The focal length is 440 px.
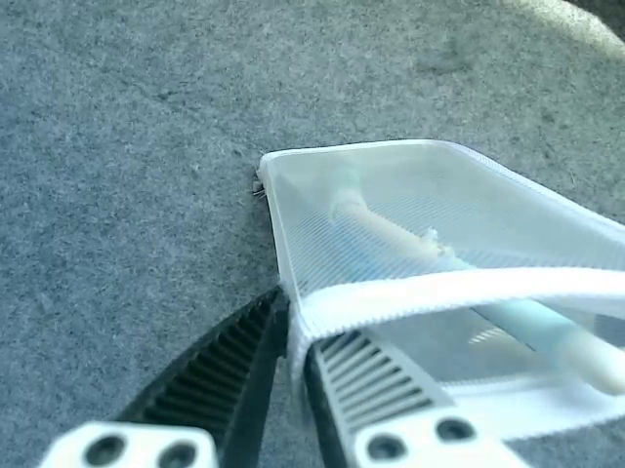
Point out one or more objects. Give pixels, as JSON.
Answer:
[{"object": "pale pen", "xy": [410, 240]}]

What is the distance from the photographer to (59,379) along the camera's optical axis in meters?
0.262

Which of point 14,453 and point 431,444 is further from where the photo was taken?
point 14,453

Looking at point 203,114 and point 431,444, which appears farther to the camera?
point 203,114

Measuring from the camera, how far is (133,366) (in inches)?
10.36

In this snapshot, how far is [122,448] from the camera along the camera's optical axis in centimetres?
7.1

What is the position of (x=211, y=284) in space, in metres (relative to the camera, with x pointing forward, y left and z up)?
(0.269, 0.061, -0.030)

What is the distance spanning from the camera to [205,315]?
0.875 feet

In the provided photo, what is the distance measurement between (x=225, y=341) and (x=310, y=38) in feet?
0.789

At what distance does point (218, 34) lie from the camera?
0.951ft

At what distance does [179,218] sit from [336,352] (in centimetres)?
19.9

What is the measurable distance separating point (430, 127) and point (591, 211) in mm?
112

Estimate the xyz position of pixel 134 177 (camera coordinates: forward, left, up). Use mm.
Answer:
(277, 110, 36)

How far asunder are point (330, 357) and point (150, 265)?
0.201 meters

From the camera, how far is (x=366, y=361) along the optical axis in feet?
0.314

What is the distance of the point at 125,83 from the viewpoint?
0.285m

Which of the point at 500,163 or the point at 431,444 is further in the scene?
the point at 500,163

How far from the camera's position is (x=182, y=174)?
0.912ft
